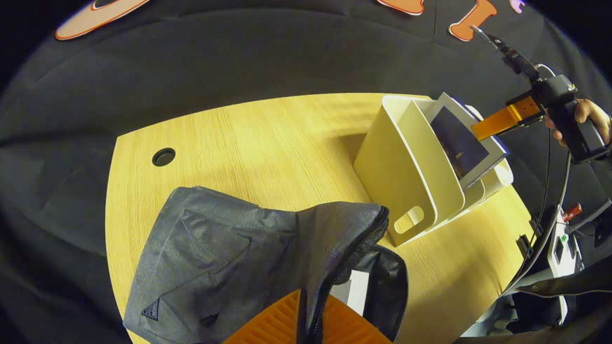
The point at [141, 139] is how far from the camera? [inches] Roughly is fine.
18 inches
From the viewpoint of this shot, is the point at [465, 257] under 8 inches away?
no
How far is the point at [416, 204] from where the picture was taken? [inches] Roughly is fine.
12 inches
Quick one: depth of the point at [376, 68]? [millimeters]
582 millimeters
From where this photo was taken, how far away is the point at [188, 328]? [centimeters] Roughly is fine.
20 centimeters
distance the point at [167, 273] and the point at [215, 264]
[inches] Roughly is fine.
3 inches
